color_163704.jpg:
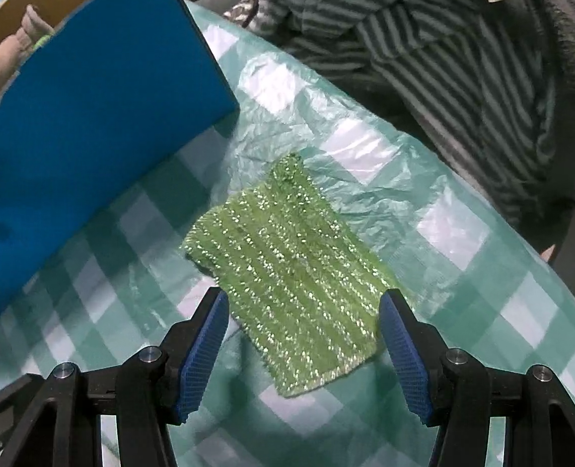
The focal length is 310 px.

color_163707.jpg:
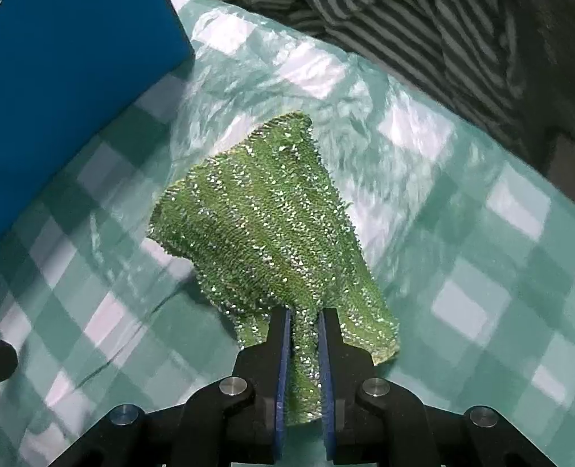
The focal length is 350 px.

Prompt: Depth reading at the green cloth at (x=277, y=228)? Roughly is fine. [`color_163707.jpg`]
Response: 0.12 meters

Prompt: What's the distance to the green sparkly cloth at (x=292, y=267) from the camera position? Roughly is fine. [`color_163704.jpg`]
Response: 0.14 meters

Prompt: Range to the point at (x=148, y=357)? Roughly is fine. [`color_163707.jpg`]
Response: 0.16 meters

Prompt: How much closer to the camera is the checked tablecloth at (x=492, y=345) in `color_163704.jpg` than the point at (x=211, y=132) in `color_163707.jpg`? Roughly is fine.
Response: 0.05 meters

